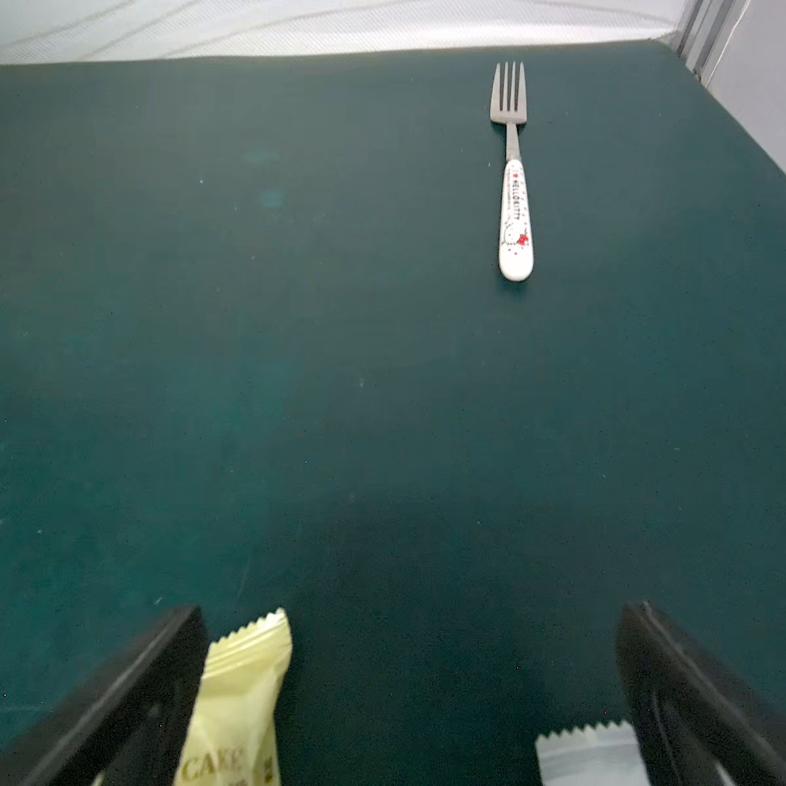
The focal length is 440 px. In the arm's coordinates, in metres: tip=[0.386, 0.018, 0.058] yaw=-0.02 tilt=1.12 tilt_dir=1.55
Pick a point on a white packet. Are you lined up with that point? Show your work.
White packet: at (585, 754)
Where the gripper would land if lowered straight down: (404, 676)
Gap right in the image ≈ 0.048 m
Gap up in the image ≈ -0.017 m
Image right, in the arm's axes = (cos(yaw), sin(yaw)) = (cos(-0.02), sin(-0.02)) = (1.000, -0.020)
Image up, in the arm's axes = (-sin(yaw), cos(yaw)) = (0.020, 1.000)
Move = gap right × image right + gap up × image up = 0.048 × (1.000, -0.020) + (-0.017) × (0.020, 1.000) = (0.048, -0.018) m
New position = tip + move = (0.386, 0.018) + (0.048, -0.018) = (0.434, 0.000) m
Length of the move = √(0.048² + (-0.018)²) = 0.051 m
Lined up (within 0.02 m)? 0.051 ≥ 0.02, so no
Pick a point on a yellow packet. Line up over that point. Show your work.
Yellow packet: at (234, 707)
Where the gripper would land if lowered straight down: (404, 676)
Gap right in the image ≈ -0.045 m
Gap up in the image ≈ -0.009 m
Image right, in the arm's axes = (cos(yaw), sin(yaw)) = (cos(-0.02), sin(-0.02)) = (1.000, -0.020)
Image up, in the arm's axes = (-sin(yaw), cos(yaw)) = (0.020, 1.000)
Move = gap right × image right + gap up × image up = -0.045 × (1.000, -0.020) + (-0.009) × (0.020, 1.000) = (-0.045, -0.008) m
New position = tip + move = (0.386, 0.018) + (-0.045, -0.008) = (0.341, 0.010) m
Length of the move = √((-0.045)² + (-0.008)²) = 0.046 m
Lined up before moving (within 0.02 m)? 0.046 ≥ 0.02, so no
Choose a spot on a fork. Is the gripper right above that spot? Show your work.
Fork: at (513, 183)
Where the gripper would land if lowered straight down: (404, 676)
Gap right in the image ≈ 0.066 m
Gap up in the image ≈ 0.232 m
Image right, in the arm's axes = (cos(yaw), sin(yaw)) = (cos(-0.02), sin(-0.02)) = (1.000, -0.020)
Image up, in the arm's axes = (-sin(yaw), cos(yaw)) = (0.020, 1.000)
Move = gap right × image right + gap up × image up = 0.066 × (1.000, -0.020) + 0.232 × (0.020, 1.000) = (0.071, 0.231) m
New position = tip + move = (0.386, 0.018) + (0.071, 0.231) = (0.457, 0.249) m
Length of the move = √(0.071² + 0.231²) = 0.242 m
Lined up (within 0.02 m)? 0.242 ≥ 0.02, so no
